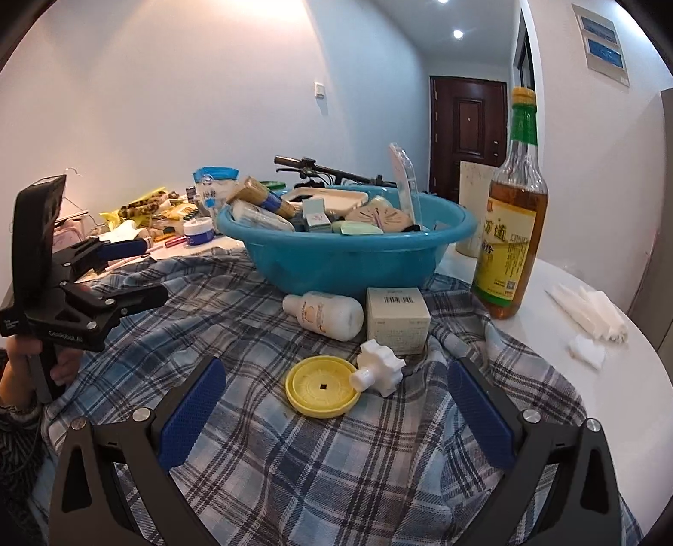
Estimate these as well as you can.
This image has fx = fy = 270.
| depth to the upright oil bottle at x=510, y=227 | 22.6cm |
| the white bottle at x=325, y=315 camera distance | 23.0cm |
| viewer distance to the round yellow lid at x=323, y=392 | 18.7cm |
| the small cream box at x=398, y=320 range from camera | 21.1cm |
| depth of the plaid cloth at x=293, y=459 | 13.9cm |
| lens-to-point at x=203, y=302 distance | 30.9cm |
